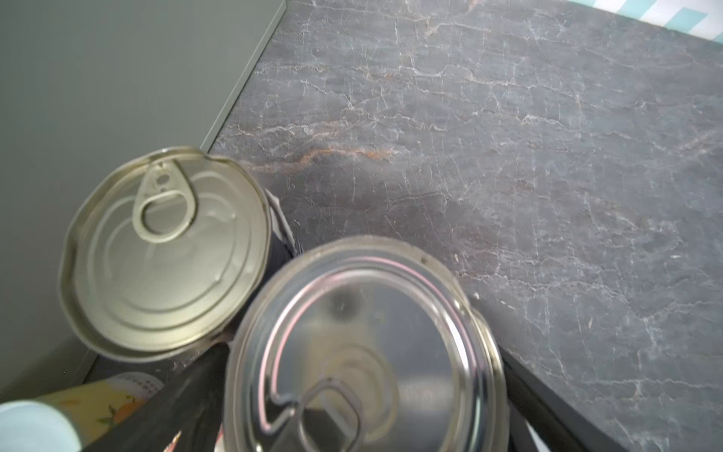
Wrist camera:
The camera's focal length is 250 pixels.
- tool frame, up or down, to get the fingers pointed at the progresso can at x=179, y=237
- Up.
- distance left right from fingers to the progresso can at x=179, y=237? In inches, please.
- Left: 2.6 in.
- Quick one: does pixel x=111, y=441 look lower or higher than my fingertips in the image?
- Lower.
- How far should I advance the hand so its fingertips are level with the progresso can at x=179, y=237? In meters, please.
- 0.021 m.
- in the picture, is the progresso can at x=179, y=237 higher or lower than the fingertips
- Higher.
